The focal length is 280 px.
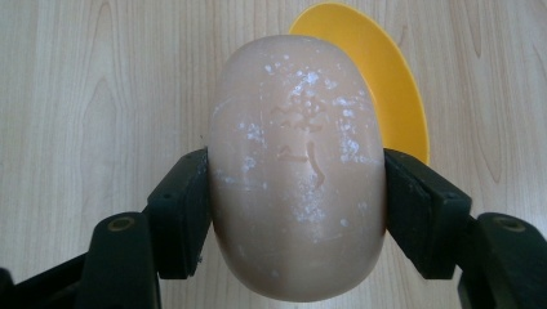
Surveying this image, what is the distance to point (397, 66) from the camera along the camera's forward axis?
0.156 meters

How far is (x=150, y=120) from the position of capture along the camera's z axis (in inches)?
7.72

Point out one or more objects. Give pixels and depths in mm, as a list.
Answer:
- pale pink oval soap bar (296, 168): 72 mm
- orange bowl (379, 77): 164 mm

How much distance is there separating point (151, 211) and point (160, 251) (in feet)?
0.035

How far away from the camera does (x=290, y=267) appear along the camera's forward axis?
0.239ft

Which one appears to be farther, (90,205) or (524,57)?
(524,57)

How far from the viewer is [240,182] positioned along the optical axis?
0.074 meters

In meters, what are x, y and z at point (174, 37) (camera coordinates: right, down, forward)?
(-0.072, -0.086, 0.205)

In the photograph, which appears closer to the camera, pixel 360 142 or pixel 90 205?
pixel 360 142

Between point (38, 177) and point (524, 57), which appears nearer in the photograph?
point (38, 177)

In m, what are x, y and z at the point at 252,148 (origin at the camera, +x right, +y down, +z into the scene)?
(-0.005, -0.001, 0.074)

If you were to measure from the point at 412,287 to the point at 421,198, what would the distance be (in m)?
0.158

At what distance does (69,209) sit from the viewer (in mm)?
186

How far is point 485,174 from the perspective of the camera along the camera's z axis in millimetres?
207

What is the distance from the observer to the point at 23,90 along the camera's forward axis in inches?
7.65

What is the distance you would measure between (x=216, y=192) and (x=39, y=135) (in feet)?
0.605

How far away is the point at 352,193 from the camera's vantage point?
75mm
